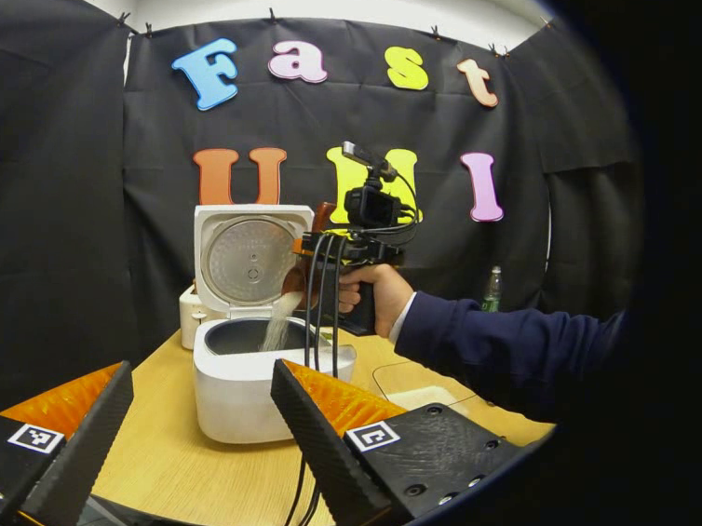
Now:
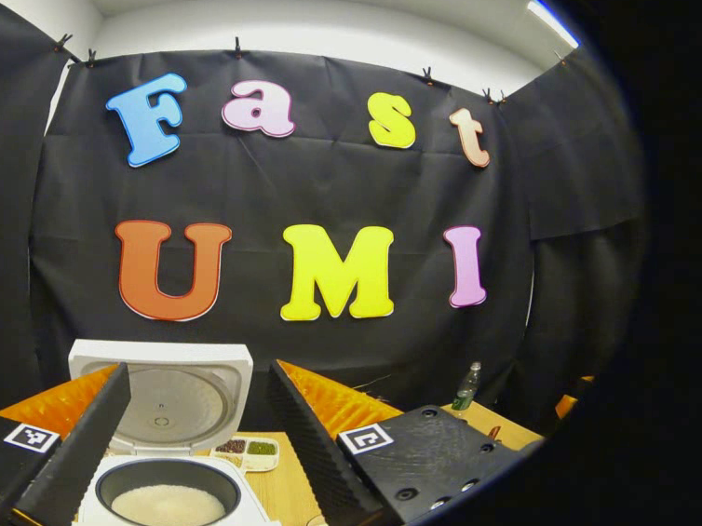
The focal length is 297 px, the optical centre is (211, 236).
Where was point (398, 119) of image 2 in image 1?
[412, 67]
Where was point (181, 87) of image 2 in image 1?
[232, 48]
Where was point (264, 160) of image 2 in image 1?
[307, 100]
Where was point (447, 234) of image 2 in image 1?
[463, 158]
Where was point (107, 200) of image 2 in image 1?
[184, 136]
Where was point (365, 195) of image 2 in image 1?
[390, 126]
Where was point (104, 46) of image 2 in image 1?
[153, 18]
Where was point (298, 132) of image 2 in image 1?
[331, 78]
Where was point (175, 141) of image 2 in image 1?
[233, 89]
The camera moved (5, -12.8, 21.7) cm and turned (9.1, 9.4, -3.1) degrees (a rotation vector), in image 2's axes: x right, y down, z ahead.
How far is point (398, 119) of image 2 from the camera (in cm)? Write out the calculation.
Same point in image 1: (412, 67)
Lens distortion: too large to triangulate
Estimated depth: about 76.6 cm
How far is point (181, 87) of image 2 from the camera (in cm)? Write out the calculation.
Same point in image 1: (232, 48)
Lens distortion: too large to triangulate
Estimated depth: about 84.2 cm
